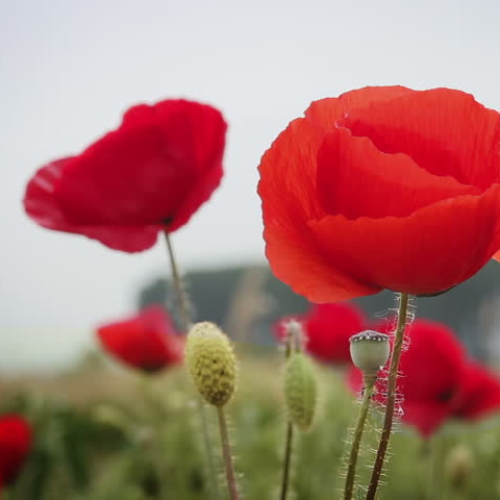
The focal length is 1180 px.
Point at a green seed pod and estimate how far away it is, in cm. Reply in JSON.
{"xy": [210, 363], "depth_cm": 26.0}
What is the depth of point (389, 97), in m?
0.268
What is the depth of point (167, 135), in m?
0.339
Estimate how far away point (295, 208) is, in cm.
25.4
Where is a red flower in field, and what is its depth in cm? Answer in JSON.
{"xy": [405, 196], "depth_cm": 24.9}
